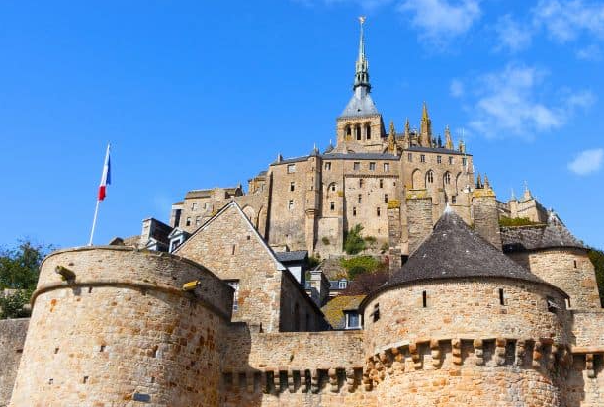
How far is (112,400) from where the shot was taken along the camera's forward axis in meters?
16.7

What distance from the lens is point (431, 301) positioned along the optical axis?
17812 mm

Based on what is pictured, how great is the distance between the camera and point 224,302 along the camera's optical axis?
69.5 feet

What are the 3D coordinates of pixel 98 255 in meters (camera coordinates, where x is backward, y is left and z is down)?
(-18.52, 5.81, 1.48)

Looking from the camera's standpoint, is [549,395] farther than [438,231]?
No

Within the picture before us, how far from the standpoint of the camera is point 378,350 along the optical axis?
1852 centimetres

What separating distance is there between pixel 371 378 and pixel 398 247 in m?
6.51

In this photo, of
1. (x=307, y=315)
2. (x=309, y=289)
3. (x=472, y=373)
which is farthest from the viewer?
(x=309, y=289)

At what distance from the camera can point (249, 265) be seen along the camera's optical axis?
24508 millimetres

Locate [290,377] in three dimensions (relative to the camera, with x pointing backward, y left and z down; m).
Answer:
(-20.21, 0.37, 5.44)

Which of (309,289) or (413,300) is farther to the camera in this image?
(309,289)

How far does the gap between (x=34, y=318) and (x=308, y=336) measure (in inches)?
325

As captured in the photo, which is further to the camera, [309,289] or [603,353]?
[309,289]

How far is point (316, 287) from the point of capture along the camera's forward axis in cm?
3986

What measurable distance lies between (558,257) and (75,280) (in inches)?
701

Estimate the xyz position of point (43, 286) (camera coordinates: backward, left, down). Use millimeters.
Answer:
(-18725, 7486, 2417)

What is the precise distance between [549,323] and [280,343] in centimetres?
811

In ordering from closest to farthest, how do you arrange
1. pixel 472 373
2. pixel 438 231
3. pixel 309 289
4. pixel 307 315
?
pixel 472 373
pixel 438 231
pixel 307 315
pixel 309 289

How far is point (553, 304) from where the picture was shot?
59.8ft

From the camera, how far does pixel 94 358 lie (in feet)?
56.1

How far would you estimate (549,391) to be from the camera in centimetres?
1720

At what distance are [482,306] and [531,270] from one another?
9.20 metres

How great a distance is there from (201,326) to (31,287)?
3182cm
